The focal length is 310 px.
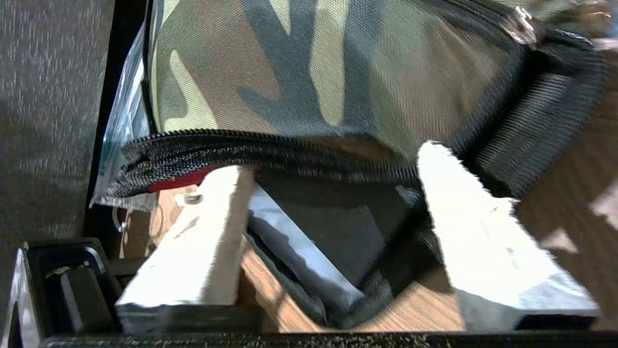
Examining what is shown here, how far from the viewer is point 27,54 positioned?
55.9 centimetres

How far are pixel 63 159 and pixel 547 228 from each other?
0.851 m

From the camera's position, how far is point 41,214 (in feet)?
2.298

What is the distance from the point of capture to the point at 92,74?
63.9cm

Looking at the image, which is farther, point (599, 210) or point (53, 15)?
point (53, 15)

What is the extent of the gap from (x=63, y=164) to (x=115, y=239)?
0.223 meters

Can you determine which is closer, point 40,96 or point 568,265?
point 568,265

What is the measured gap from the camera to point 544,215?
0.249 metres

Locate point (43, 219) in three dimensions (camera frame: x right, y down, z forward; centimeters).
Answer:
(-61.1, 10.3, 70.9)

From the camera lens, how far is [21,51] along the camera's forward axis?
551mm

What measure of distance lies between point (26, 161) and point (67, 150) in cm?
7.1

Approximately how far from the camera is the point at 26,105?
59.2cm

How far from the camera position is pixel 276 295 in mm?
449

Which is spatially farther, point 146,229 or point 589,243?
point 146,229

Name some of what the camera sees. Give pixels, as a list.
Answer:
- bag (314, 72)

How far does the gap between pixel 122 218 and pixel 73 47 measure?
0.387 m

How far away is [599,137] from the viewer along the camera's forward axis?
22.6 cm

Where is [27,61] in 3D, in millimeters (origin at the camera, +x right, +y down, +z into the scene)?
(-513, -205, 563)
